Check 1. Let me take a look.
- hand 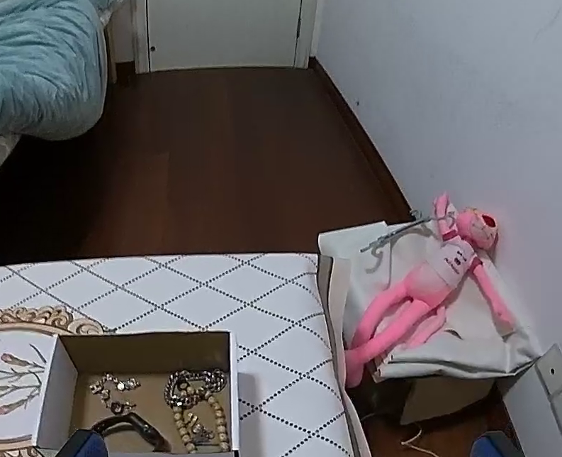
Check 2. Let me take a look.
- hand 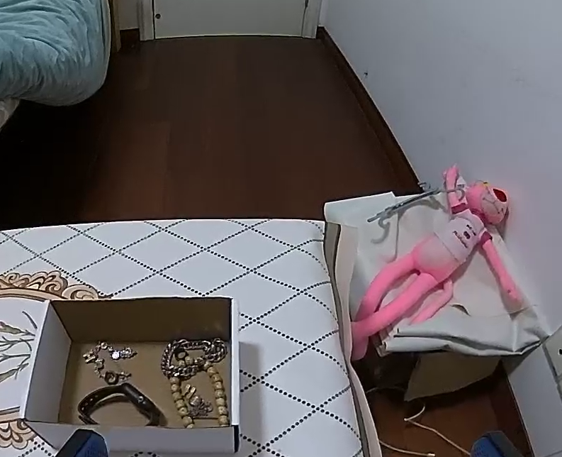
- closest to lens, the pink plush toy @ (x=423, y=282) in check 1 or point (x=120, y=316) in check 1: point (x=120, y=316) in check 1
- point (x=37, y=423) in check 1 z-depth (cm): 30.1
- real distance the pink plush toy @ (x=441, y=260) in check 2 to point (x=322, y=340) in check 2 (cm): 48.5
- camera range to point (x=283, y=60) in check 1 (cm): 230.6
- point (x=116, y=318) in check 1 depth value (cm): 47.7
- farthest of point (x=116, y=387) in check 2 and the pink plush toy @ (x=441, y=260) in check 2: pink plush toy @ (x=441, y=260) in check 2
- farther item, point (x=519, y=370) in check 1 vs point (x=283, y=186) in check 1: point (x=283, y=186) in check 1
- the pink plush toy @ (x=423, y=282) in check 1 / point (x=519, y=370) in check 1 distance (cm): 27.1
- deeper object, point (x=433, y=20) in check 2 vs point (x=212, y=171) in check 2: point (x=212, y=171) in check 2
